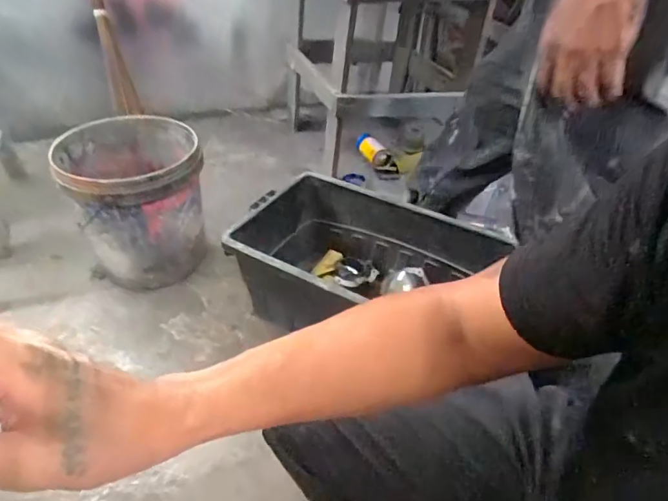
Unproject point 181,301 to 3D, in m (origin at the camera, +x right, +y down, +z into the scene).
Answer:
(-0.348, 0.117, 1.049)

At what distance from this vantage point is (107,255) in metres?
1.017

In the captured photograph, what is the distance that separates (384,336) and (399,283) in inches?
26.40

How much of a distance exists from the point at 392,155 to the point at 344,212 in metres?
0.520

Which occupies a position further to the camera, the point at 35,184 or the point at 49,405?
the point at 35,184

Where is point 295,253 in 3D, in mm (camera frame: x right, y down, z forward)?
(-90, 7, 1093)

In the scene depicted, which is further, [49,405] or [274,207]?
[274,207]

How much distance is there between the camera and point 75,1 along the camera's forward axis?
140.3 cm

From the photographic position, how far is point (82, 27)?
57.48 inches

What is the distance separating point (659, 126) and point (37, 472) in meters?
0.694

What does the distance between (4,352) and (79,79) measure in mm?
1663

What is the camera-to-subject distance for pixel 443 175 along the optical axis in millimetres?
960

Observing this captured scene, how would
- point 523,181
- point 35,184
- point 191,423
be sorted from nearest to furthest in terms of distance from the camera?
point 191,423 < point 523,181 < point 35,184

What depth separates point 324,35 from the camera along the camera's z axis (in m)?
1.565

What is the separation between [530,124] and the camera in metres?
0.563

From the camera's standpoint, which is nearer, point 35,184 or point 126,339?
point 126,339

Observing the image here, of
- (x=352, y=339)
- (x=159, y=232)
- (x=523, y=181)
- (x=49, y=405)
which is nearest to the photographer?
(x=49, y=405)

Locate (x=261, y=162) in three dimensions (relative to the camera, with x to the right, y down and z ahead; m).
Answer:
(-0.246, -0.300, 1.573)

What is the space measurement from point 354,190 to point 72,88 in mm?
1188

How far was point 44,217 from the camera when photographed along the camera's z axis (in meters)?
1.435

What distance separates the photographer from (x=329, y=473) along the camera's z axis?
1.720 feet

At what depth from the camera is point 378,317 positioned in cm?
35.0

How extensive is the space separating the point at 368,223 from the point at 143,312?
0.540 meters
